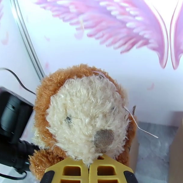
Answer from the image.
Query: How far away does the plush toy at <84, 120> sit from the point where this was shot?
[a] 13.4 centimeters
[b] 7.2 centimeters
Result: b
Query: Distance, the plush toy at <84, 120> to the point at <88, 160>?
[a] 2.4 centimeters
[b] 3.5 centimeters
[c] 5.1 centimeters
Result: a
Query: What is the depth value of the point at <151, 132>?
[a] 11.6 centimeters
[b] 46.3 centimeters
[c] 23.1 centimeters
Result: b
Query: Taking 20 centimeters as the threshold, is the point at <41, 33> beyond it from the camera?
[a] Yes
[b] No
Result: a
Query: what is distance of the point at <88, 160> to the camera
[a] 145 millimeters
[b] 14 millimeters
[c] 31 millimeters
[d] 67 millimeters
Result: d
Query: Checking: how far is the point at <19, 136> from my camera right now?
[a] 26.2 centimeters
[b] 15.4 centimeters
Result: b
